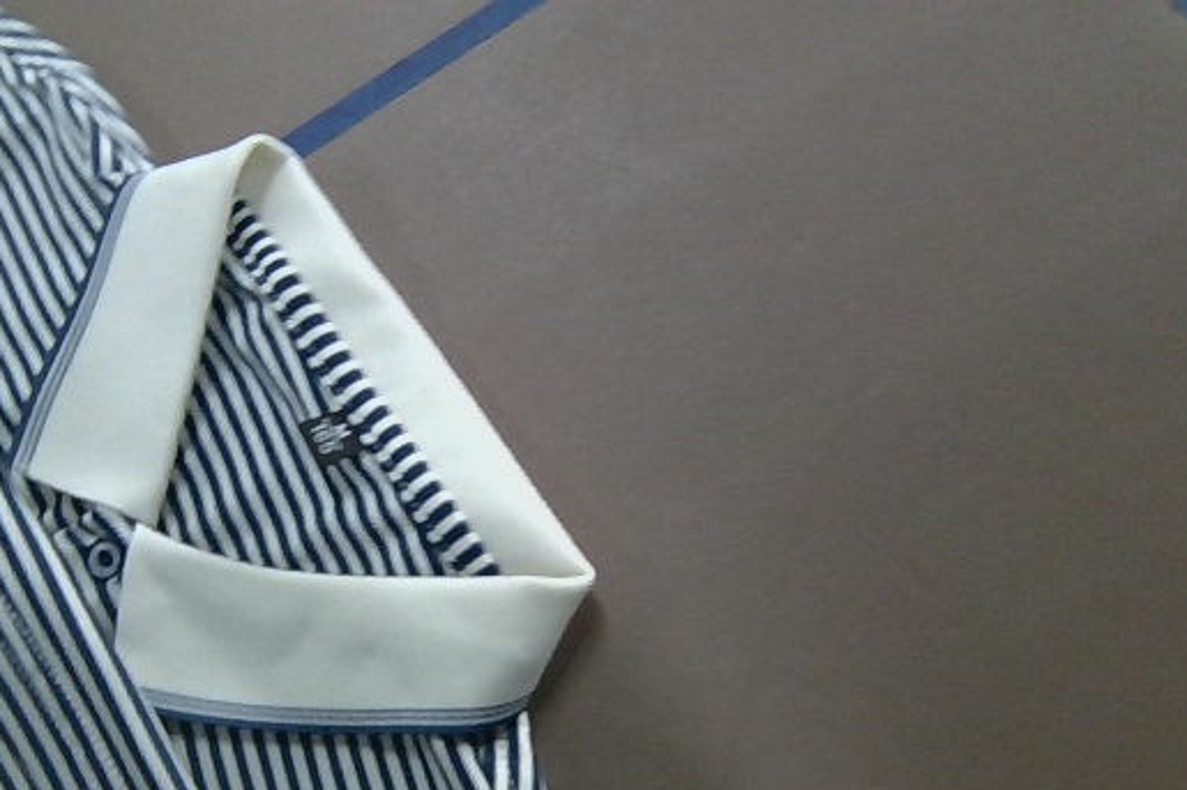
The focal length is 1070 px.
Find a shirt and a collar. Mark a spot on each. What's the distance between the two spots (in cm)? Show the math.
Shirt: pixel (178, 588), depth ≈ 28.7 cm
Collar: pixel (224, 639), depth ≈ 28.4 cm
Difference across the image ≈ 1.9 cm
Depth difference = 28.7 − 28.4 = 0.3 cm
Total distance = √(difference across the image² + depth difference²) = √(1.9² + 0.3²) = 1.9 cm
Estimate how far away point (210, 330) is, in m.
0.31
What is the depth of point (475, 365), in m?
0.29
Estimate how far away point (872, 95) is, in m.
0.29
